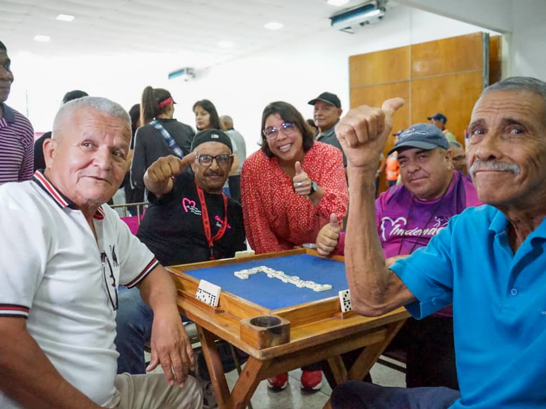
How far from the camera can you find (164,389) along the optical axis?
1605mm

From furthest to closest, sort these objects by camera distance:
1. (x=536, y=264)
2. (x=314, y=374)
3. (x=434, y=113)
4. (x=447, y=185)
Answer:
(x=434, y=113) > (x=314, y=374) > (x=447, y=185) > (x=536, y=264)

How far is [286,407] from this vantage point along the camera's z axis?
95.4 inches

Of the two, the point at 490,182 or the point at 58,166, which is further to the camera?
the point at 58,166

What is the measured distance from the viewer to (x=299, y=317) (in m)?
1.35

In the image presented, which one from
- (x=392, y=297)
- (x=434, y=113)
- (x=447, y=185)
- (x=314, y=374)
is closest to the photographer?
(x=392, y=297)

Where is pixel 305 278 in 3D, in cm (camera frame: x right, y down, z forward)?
(13, 30, 178)

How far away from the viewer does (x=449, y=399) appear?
127 centimetres

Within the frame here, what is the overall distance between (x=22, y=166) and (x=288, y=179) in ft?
4.62

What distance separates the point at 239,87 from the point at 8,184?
10362 mm

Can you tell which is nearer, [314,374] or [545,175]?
[545,175]

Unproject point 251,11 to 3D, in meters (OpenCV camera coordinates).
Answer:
(-0.35, -3.23, 7.40)

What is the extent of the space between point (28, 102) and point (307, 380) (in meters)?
2.59

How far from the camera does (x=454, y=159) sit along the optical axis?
12.6ft

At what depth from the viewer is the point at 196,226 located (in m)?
2.38

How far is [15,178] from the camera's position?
7.09 ft

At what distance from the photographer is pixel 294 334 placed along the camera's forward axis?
1.28m

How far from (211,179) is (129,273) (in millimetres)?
881

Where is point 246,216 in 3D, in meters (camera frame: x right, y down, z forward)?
(-0.15, 0.07, 2.59)

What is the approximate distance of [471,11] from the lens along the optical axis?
5784 millimetres

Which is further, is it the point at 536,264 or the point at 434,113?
the point at 434,113

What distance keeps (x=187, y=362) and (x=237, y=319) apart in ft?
1.00

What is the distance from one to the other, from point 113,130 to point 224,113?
10.8 meters
